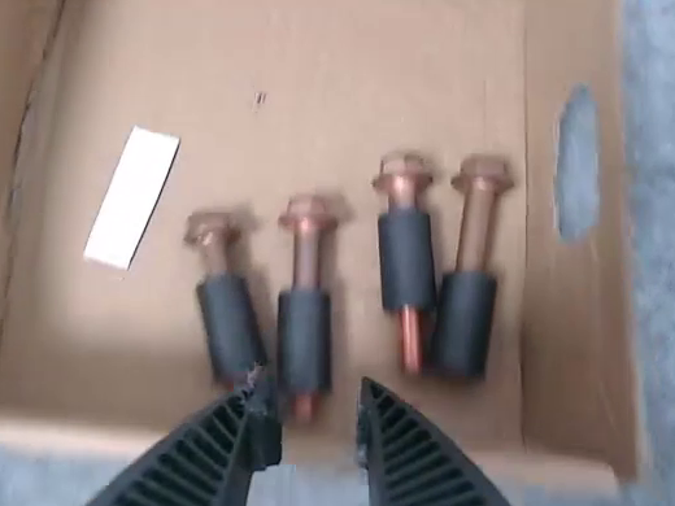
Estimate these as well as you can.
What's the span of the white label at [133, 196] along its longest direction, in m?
Around 0.053 m.
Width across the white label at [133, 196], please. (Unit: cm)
Around 1.9 cm.
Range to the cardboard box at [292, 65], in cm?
Around 22.5 cm.
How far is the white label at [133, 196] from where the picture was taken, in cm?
Around 21.4 cm.
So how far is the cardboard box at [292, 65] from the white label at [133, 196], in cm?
Around 7.9 cm.
